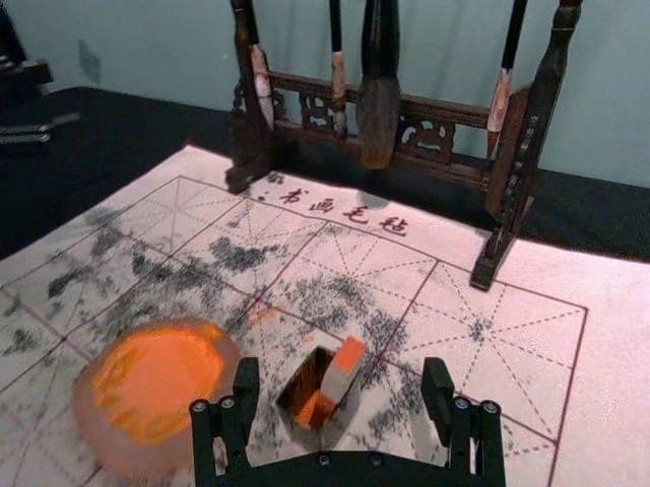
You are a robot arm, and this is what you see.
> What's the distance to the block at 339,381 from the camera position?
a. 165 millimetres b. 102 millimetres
a.
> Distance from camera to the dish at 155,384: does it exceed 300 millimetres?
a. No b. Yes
a.
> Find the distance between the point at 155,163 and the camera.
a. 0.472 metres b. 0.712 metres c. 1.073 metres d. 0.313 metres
a.
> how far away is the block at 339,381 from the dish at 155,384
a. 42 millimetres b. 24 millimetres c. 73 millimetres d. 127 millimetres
d.
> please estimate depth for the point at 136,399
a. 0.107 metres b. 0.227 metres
b.
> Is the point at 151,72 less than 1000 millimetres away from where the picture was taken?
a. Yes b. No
a.
